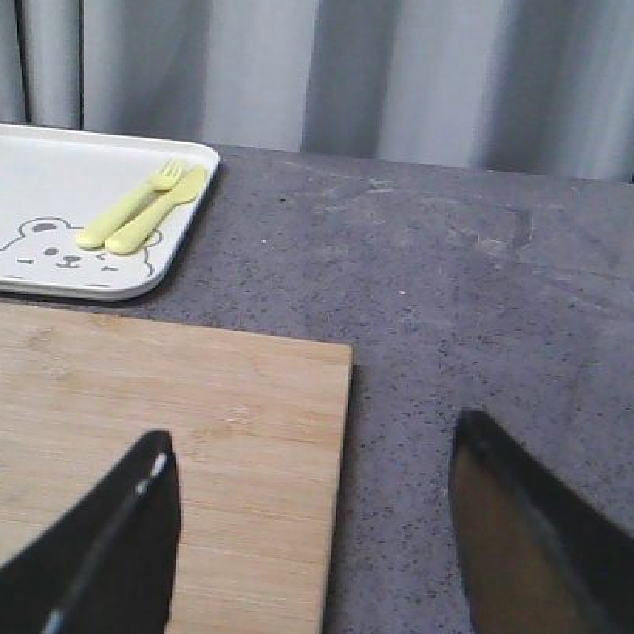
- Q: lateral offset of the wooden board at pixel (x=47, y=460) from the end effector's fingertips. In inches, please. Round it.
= 5 to the left
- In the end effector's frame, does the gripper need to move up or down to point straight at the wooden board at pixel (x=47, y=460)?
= down
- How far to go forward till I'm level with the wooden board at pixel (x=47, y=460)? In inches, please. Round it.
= 8
